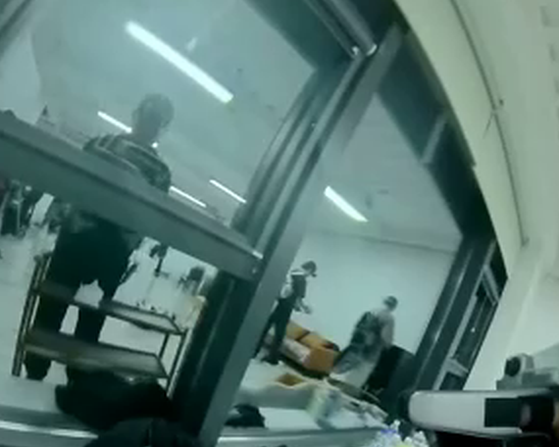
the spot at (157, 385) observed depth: 84.4 cm
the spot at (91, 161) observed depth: 58.2 cm
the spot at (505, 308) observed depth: 229.8 cm
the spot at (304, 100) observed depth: 96.8 cm
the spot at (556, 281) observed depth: 263.9 cm
